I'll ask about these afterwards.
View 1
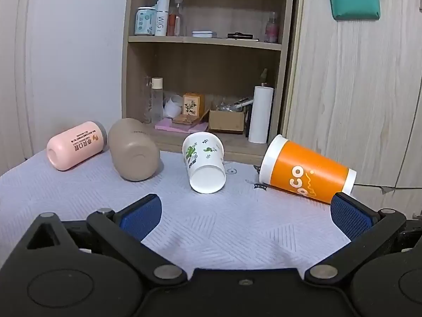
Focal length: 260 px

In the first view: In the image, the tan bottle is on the left.
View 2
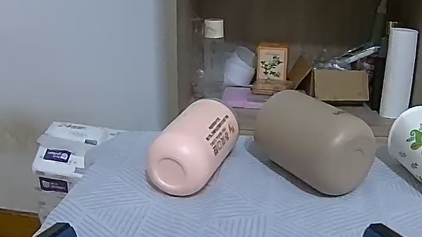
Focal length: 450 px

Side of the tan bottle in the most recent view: right.
